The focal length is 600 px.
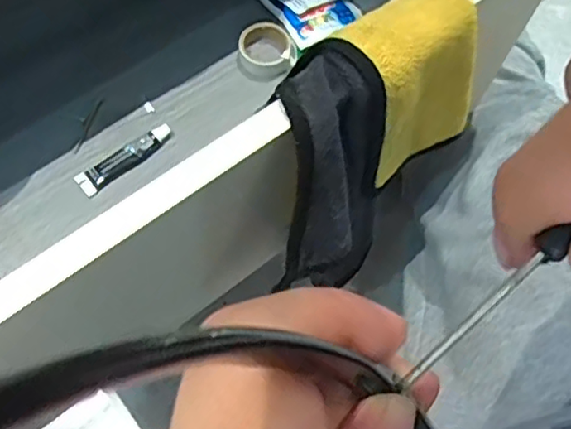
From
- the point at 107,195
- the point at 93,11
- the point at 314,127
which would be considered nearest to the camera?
the point at 314,127

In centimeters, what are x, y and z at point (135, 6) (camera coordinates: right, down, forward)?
(-13.9, -19.2, 55.8)

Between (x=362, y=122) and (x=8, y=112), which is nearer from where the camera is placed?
(x=362, y=122)

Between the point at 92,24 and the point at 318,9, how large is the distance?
205 millimetres

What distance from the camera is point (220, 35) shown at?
0.587 metres

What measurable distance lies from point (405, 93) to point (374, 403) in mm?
266

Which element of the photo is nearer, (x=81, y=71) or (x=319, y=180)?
(x=319, y=180)

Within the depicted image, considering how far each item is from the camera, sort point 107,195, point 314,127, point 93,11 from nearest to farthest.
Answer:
1. point 314,127
2. point 107,195
3. point 93,11

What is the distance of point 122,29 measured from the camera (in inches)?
22.04

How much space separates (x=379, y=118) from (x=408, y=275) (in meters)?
0.269

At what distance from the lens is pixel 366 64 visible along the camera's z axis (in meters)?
0.326

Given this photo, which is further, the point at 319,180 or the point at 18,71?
the point at 18,71

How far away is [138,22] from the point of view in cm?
56.3

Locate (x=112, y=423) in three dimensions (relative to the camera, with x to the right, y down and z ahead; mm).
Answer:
(-195, 235, 679)

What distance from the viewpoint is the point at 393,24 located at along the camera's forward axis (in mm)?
336

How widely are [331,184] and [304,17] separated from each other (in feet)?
0.796

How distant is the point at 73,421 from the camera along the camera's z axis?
0.677 metres

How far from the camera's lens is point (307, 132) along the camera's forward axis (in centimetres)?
32.2

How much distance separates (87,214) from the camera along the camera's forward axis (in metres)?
0.491

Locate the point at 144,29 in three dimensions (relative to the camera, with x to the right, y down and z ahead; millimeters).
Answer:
(-132, -174, 567)

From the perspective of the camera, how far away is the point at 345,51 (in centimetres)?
32.9

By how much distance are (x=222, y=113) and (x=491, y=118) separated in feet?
0.817

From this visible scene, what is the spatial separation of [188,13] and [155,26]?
34 millimetres
